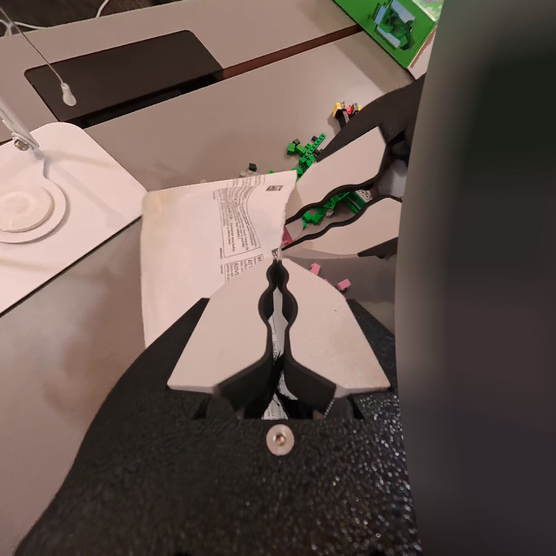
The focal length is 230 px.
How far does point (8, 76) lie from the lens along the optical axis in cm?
30.5

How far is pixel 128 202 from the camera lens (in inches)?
11.47

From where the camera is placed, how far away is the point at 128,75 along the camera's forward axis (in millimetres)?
344

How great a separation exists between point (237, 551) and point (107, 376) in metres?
0.27

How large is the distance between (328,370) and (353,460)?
23 mm

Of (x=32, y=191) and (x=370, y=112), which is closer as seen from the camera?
(x=370, y=112)

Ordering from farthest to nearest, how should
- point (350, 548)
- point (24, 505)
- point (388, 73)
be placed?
point (388, 73) > point (24, 505) > point (350, 548)

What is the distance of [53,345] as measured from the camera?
0.783ft

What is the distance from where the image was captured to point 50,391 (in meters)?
0.23

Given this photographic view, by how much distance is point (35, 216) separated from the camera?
0.843 feet

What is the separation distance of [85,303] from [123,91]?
0.31 metres

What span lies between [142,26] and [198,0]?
0.411 ft

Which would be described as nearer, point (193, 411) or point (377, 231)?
point (193, 411)

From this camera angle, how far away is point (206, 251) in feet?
0.54

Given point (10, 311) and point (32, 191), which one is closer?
point (10, 311)

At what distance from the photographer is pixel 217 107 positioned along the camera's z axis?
36.3cm

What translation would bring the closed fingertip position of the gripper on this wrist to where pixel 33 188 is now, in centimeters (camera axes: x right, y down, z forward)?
(-27.7, -9.2, 12.0)

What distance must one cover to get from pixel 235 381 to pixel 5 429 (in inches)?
11.85

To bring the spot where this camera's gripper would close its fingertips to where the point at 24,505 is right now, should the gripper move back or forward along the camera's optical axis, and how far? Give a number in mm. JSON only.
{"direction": "forward", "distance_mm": 59}

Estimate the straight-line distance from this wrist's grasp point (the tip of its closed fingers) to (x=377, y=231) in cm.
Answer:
6.9

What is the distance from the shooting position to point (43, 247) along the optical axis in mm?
257

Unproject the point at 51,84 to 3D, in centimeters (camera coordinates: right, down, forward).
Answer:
(-30.5, -26.0, 31.4)

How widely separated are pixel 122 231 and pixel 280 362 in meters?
0.25

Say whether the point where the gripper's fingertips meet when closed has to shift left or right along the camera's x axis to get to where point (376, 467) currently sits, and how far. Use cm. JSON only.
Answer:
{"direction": "right", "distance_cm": 1.9}

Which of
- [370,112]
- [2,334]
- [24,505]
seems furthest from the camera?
[2,334]

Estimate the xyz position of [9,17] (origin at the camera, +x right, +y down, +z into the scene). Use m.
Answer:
(-1.310, -1.273, 1.139)

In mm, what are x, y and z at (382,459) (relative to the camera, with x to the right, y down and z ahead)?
(21, 36, 47)
